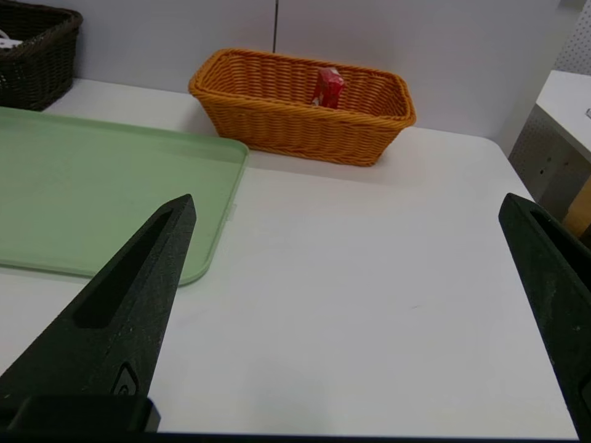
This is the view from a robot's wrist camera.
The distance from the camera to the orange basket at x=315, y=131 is 20 inches.
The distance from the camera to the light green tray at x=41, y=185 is 17 inches.
